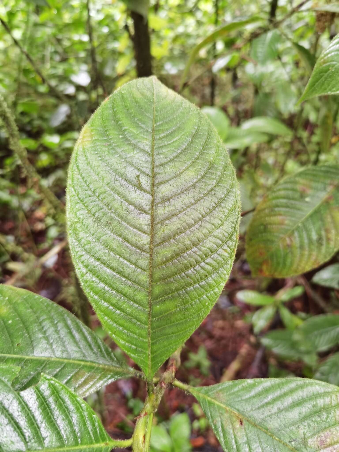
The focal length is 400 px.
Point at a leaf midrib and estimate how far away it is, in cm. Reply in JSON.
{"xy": [152, 226], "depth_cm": 24.0}
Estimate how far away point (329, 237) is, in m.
0.352
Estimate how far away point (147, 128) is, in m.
0.243
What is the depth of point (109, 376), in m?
0.270
